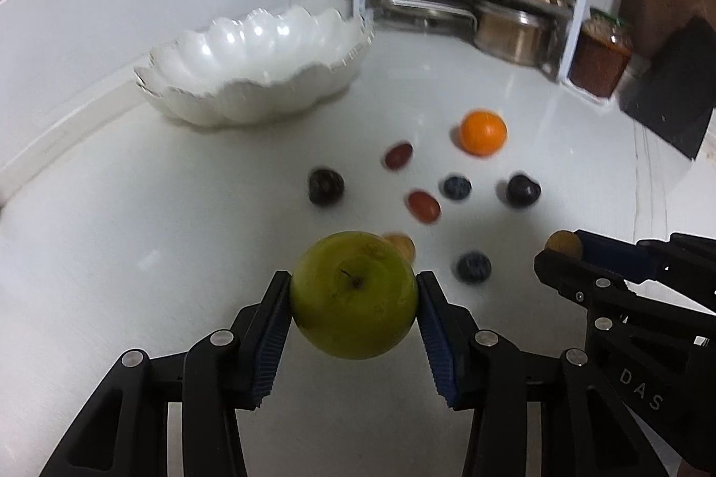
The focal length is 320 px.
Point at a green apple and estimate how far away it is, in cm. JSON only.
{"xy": [352, 283], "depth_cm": 9.9}
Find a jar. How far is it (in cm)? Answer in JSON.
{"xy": [603, 54], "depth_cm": 33.6}
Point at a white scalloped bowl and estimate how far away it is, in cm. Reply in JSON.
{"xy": [261, 68], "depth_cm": 39.6}
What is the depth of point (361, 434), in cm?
12.7
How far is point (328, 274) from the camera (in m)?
0.100
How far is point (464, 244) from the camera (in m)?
0.209
